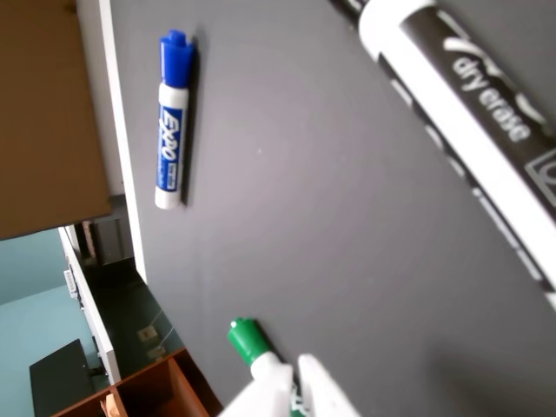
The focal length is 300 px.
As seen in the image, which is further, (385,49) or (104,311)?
(104,311)

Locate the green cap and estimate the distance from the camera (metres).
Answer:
(245, 340), 0.181 metres

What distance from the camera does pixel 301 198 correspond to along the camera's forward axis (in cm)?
13.2

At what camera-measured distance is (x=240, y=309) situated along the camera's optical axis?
0.208 meters

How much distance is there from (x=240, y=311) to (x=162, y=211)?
5.36 inches

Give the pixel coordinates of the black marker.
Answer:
[486,130]

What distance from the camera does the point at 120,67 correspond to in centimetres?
28.4

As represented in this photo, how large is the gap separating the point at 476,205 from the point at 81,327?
9.359 ft

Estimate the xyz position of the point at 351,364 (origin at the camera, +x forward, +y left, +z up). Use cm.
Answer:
(13.3, -3.3, -6.6)

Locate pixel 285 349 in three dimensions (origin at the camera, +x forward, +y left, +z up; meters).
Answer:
(0.174, -0.005, -0.079)

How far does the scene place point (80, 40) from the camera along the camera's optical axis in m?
0.491

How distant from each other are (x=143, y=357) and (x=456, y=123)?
2.406m

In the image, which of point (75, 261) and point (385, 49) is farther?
point (75, 261)

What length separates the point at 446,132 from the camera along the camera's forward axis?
0.067 meters

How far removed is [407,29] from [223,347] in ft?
0.813

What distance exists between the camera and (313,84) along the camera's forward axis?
11.1cm

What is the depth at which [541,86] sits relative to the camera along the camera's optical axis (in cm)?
6.3

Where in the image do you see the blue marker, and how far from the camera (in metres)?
[171,130], 0.195 metres

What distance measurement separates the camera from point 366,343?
12.3 cm

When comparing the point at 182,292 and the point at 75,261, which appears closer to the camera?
the point at 182,292
